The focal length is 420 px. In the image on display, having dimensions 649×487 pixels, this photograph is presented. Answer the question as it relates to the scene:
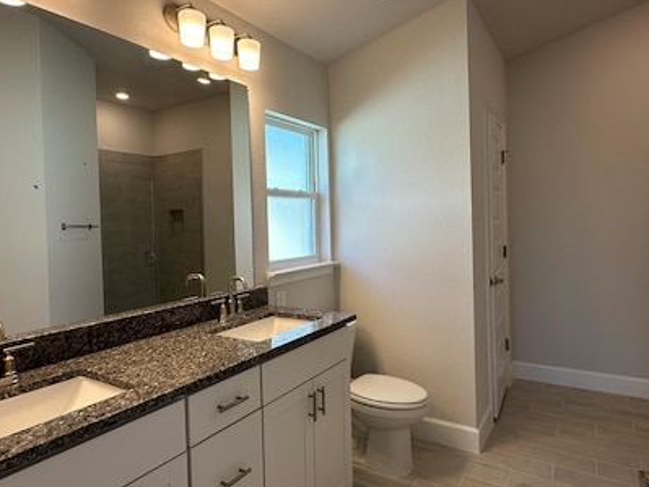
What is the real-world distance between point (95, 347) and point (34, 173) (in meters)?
0.64

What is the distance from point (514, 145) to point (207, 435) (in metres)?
3.10

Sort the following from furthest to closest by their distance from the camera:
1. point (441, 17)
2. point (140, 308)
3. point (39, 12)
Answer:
1. point (441, 17)
2. point (140, 308)
3. point (39, 12)

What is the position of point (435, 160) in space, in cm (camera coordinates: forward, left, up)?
(242, -66, 49)

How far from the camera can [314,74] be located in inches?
108

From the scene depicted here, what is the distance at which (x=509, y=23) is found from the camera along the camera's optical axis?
269 centimetres

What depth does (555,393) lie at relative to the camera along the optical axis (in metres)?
3.15

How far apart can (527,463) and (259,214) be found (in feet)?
6.63

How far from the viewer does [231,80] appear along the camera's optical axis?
2.15m

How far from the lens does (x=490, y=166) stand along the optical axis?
2.68m

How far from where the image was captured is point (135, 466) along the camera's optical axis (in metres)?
1.11

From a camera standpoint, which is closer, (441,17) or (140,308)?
(140,308)

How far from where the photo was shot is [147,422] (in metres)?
1.14

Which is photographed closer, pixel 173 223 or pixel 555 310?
pixel 173 223

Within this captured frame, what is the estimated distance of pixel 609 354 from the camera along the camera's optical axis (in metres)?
3.07

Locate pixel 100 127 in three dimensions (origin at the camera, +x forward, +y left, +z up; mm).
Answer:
(1677, 875, 460)

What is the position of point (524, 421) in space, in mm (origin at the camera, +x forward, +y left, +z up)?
(2770, -1338, -1168)

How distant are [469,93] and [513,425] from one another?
82.9 inches

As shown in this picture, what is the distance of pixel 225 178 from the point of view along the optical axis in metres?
2.14

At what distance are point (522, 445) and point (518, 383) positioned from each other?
967mm

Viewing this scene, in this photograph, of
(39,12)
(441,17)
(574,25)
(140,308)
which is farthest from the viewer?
(574,25)

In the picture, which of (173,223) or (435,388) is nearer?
(173,223)

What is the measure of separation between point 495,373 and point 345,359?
134 centimetres
